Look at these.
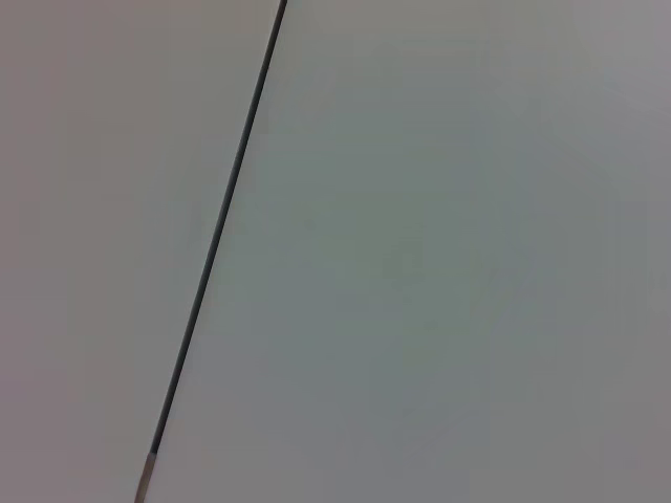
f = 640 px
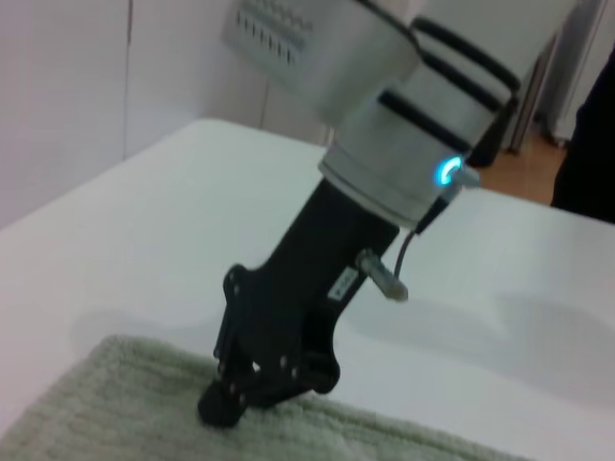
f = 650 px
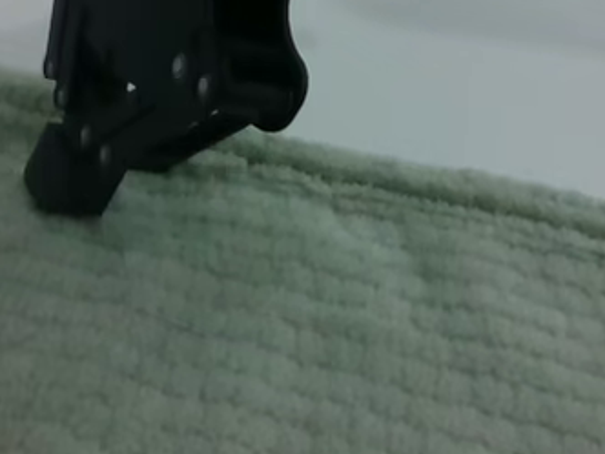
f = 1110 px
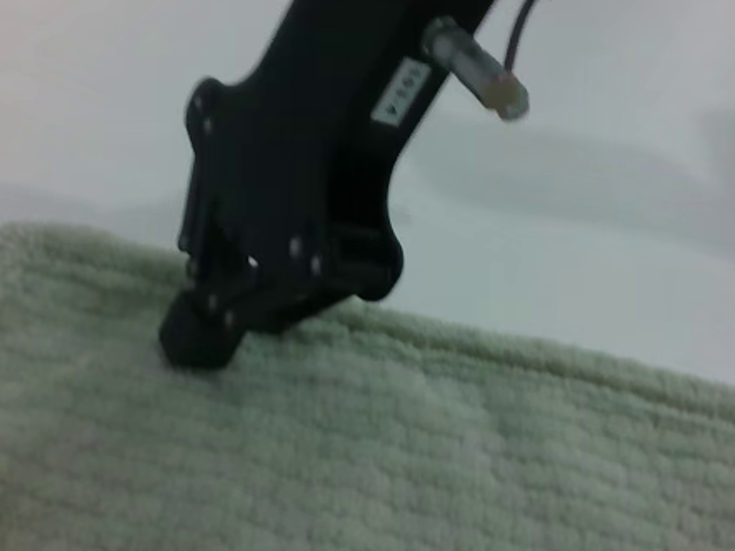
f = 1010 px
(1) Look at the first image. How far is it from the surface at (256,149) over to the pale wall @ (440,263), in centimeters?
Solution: Around 11.4cm.
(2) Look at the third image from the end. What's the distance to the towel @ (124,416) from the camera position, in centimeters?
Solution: The depth is 33.8cm.
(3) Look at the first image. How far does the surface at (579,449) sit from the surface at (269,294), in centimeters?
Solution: It comes to 16.7cm.
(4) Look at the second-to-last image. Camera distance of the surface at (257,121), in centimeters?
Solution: 23.1cm.
